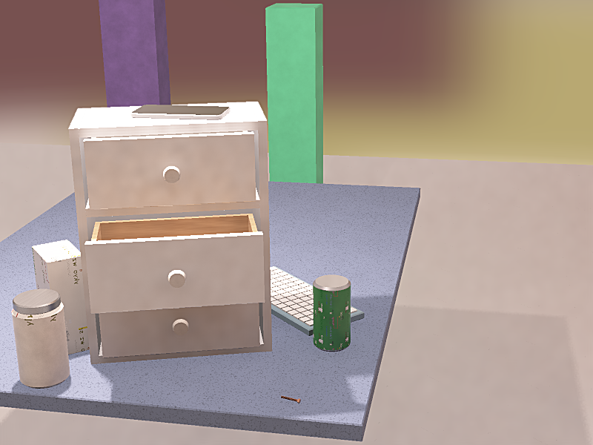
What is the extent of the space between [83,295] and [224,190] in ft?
1.065

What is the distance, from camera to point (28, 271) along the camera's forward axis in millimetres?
1973

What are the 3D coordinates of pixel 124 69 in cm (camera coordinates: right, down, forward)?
(-61.5, -54.6, 324.5)

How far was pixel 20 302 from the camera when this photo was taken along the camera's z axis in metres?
1.449

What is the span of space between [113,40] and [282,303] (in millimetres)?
1783

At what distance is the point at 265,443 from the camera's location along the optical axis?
2785mm

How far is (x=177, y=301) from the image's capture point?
1.412 m

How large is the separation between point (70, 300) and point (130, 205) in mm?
224

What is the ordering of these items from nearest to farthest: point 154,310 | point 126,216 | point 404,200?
1. point 154,310
2. point 126,216
3. point 404,200

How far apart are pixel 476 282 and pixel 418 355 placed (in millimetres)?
763

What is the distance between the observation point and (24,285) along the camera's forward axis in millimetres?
1897

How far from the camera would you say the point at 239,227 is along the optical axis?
1.558 meters

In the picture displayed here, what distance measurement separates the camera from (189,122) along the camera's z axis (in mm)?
1461

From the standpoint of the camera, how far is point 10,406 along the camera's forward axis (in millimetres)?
1481

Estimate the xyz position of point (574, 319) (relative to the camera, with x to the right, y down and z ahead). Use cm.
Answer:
(110.0, 38.3, 360.4)

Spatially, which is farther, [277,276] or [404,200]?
[404,200]

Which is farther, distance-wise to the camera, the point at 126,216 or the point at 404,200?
the point at 404,200
